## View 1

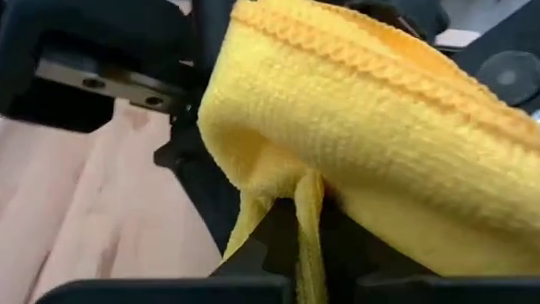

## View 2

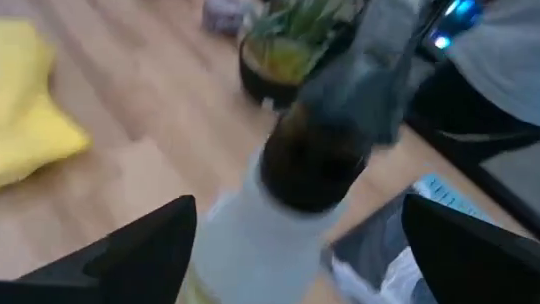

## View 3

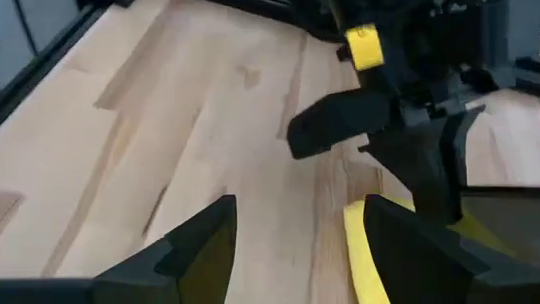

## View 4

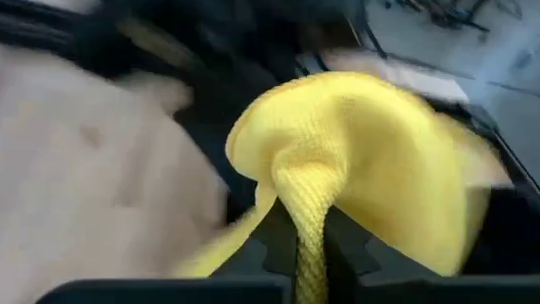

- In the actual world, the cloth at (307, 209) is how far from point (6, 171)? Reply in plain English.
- About 0.283 m apart.
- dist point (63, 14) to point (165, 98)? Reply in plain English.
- Roughly 0.168 m.
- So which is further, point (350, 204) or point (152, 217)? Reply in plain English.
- Point (152, 217) is more distant.
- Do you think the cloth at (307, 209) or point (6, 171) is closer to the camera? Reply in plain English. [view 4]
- The cloth at (307, 209) is nearer.
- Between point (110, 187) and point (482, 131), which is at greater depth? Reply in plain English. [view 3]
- It would be point (482, 131).
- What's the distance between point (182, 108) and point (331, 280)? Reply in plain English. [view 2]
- Looks like 0.244 m.
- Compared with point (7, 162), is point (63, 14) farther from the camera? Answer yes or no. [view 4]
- yes
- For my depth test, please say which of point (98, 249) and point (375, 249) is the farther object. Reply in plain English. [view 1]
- The farther one is point (98, 249).
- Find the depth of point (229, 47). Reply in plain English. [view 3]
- Maybe 0.363 m.
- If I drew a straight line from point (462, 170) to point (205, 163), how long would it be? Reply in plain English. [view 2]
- Roughly 0.341 m in a straight line.
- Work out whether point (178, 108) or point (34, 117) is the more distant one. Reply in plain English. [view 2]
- It would be point (178, 108).
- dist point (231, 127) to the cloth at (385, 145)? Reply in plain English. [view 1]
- My estimate is 0.038 m.
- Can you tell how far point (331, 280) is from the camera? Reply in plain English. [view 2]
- 0.294 m, roughly.
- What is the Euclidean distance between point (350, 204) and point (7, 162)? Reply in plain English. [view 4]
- roughly 0.291 m
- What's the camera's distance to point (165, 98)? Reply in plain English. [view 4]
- Around 0.371 m.
